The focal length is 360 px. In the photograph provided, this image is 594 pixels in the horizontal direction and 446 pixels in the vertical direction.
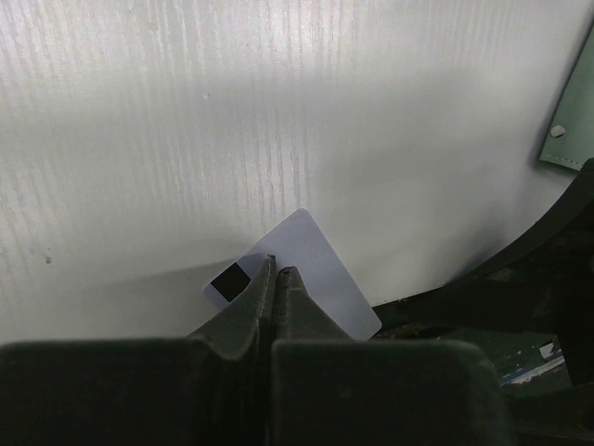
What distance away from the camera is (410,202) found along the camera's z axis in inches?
6.74

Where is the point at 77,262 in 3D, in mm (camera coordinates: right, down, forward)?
(-74, 12, 120)

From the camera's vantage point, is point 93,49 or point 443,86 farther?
point 443,86

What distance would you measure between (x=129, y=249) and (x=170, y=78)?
2.32 inches

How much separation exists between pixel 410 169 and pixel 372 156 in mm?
23

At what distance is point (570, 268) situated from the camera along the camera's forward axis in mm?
166

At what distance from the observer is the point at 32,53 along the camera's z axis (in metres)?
0.099

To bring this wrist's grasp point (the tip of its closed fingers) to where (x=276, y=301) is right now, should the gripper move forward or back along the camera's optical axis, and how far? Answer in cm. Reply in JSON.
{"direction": "back", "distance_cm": 4.7}

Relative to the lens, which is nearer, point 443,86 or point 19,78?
point 19,78

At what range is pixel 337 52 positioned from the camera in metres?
0.133

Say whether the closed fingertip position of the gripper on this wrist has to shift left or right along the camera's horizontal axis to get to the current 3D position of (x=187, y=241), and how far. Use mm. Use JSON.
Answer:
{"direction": "left", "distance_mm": 35}

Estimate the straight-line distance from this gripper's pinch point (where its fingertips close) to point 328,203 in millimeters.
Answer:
34

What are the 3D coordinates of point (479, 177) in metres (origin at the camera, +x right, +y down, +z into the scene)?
(0.092, -0.026, 0.185)

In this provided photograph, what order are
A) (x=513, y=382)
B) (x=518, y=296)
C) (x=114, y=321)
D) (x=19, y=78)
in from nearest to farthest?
(x=19, y=78), (x=114, y=321), (x=518, y=296), (x=513, y=382)

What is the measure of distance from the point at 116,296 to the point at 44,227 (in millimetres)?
33

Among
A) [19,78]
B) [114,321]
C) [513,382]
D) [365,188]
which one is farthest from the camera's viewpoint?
[513,382]

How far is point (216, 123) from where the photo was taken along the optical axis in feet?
0.407

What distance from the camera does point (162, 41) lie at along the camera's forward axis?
11.0cm

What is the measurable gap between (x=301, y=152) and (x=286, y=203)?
21mm

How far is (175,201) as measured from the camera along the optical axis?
0.127 metres

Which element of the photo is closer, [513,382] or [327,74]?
[327,74]

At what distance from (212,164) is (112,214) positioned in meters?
0.037

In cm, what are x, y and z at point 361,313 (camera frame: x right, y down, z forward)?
(3.1, 4.3, 18.1)

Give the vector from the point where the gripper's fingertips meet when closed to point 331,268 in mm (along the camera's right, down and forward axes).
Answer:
(21, 0, 15)

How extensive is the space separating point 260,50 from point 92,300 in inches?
4.09

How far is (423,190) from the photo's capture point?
17.2cm

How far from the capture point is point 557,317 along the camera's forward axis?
18.6 cm
